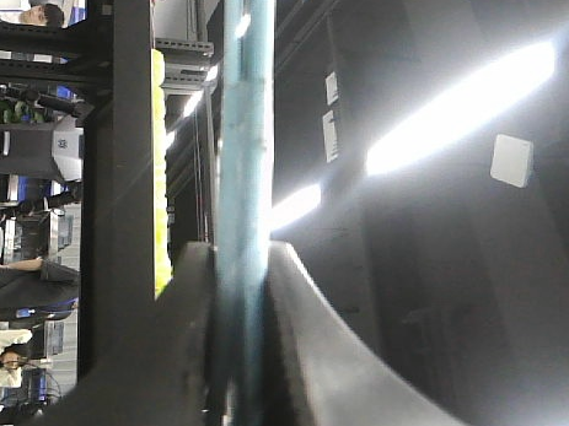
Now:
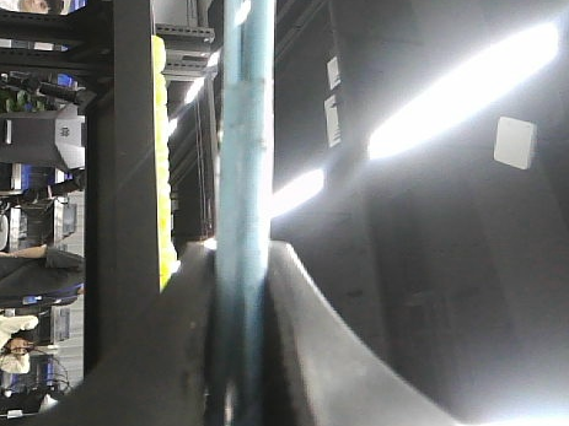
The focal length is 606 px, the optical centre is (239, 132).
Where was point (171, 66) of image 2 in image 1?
[170, 80]
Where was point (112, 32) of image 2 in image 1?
[112, 45]
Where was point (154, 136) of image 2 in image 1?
[152, 149]
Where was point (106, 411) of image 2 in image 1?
on the gripper
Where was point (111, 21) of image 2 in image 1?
[111, 34]
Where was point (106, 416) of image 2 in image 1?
on the gripper
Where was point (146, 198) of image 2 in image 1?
[143, 211]
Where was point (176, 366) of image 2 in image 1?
on the gripper
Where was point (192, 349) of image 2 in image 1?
on the gripper
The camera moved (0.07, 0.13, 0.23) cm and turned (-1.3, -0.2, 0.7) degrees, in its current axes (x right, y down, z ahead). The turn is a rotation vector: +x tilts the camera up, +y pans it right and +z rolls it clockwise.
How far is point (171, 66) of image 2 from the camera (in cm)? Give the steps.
In image 1: (170, 80)
Lens distortion: small
With the camera's turn undone = (170, 80) rotated by (1.3, 0.2, -0.7) degrees = (171, 67)
Shift in y = 67 − 66 = 1 px, too small to triangulate
Depth ≈ 207.4 cm
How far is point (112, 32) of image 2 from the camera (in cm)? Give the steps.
In image 1: (112, 45)
Lens distortion: small
With the camera's turn undone = (112, 45) rotated by (1.3, 0.2, -0.7) degrees = (113, 33)
Shift in x = 113 − 112 = 1 px, too small to triangulate
Depth ≈ 163.0 cm
